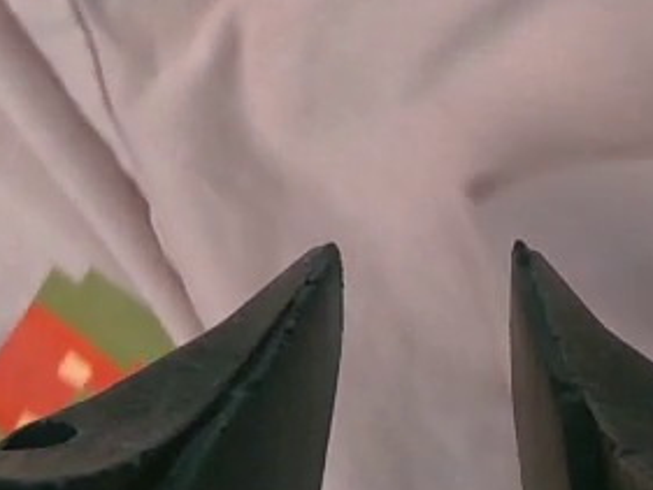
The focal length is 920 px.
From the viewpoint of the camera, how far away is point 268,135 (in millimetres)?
196

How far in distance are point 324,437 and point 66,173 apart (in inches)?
3.91

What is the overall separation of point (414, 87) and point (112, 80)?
6.4cm

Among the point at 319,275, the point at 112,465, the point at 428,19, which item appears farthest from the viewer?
the point at 428,19

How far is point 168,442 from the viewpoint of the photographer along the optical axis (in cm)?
7.7

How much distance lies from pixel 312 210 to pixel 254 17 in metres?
0.043

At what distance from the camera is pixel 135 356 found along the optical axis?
227 millimetres

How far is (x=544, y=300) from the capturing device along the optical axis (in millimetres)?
115

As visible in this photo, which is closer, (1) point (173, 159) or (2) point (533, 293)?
(2) point (533, 293)

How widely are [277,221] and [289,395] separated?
3.73 inches

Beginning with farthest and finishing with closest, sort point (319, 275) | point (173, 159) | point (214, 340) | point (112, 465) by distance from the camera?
point (173, 159) → point (319, 275) → point (214, 340) → point (112, 465)

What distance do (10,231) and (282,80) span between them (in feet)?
0.248

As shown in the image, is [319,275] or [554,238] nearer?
[319,275]

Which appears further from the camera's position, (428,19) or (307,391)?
(428,19)

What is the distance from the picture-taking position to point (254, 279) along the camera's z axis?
21.1cm

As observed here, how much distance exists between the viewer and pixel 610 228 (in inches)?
7.32

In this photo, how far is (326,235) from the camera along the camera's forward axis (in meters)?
0.203

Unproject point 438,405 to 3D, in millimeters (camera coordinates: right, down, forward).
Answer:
(26, 36, 212)

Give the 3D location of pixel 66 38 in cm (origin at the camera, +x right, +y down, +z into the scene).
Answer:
(-5.3, -4.3, 19.3)

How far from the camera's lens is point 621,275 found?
19.0 cm

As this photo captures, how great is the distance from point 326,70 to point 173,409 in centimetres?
11.2

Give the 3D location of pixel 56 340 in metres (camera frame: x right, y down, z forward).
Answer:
(-0.063, 0.022, 0.230)

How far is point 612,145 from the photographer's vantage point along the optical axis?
0.179 metres
